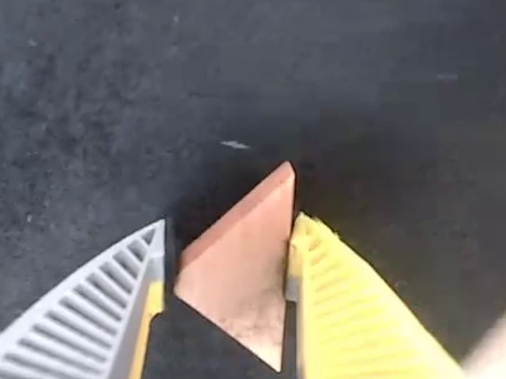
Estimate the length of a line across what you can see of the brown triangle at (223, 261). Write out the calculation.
Physical size: about 2.3 cm
Opposite edges: (180, 258), (286, 266)
Size in the image = sqrt((286 - 180)^2 + (266 - 258)^2) = 106 px
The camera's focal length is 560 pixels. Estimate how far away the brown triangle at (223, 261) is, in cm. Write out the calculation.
Distance from the camera = focal length * physical size / size in the image = 560 * 2.3 / 106 = 12.2 cm
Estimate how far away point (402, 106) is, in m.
0.114
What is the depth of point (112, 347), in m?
0.089
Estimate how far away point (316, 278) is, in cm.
10.6
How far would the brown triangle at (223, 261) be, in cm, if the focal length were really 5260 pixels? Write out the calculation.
Distance from the camera = focal length * physical size / size in the image = 5260 * 2.3 / 106 = 114.1 cm
